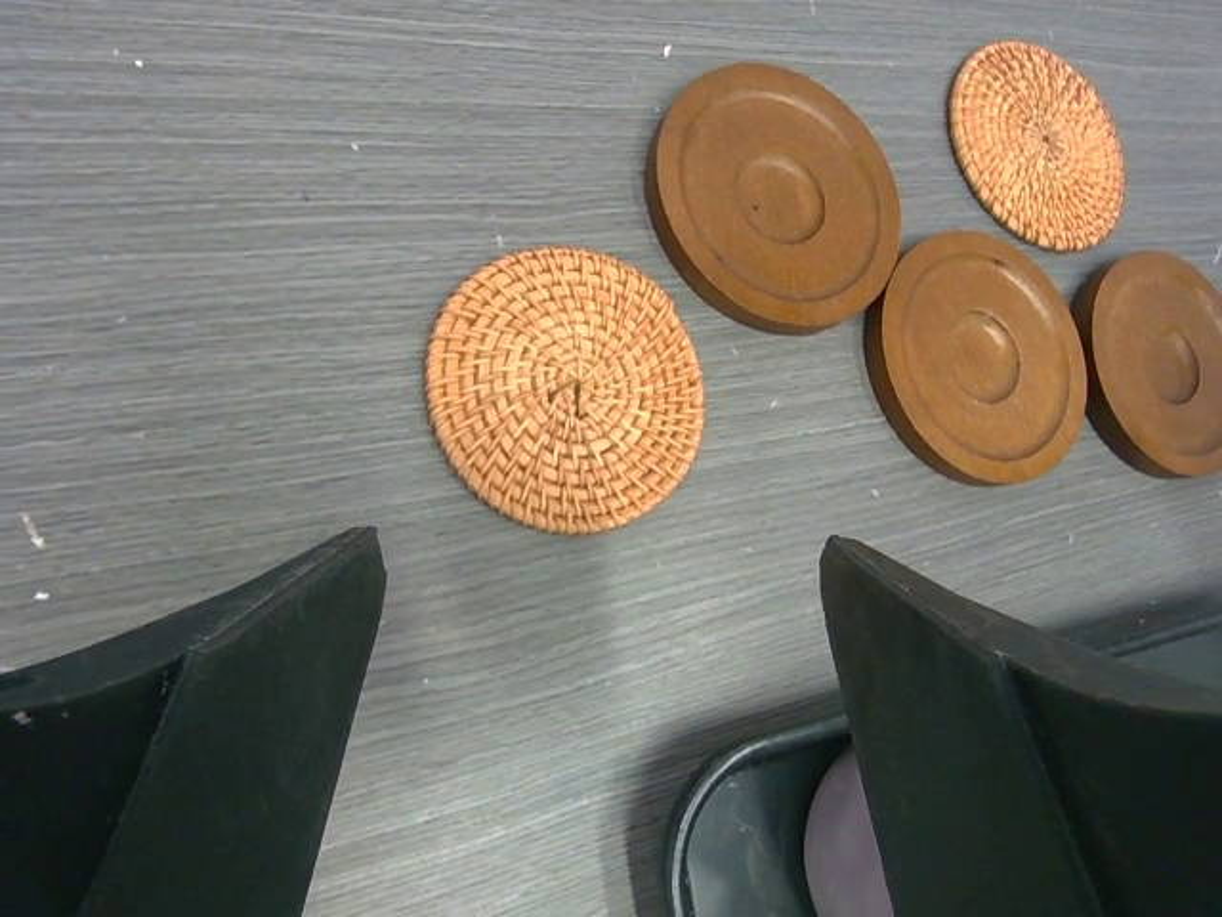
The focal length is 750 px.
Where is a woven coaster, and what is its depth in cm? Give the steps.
Position in the image: (566, 386)
Edge pixels: (565, 249), (565, 532)
Span in pixels = 532 - 249 = 283 px
True span: about 9.7 cm
Distance = focal length * true span / span in pixels = 750 * 9.7 / 283 = 25.7 cm
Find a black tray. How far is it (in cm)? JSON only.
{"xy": [736, 864], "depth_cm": 24.4}
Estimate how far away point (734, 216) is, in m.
0.28
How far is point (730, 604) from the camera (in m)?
0.26
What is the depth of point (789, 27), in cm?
31.8
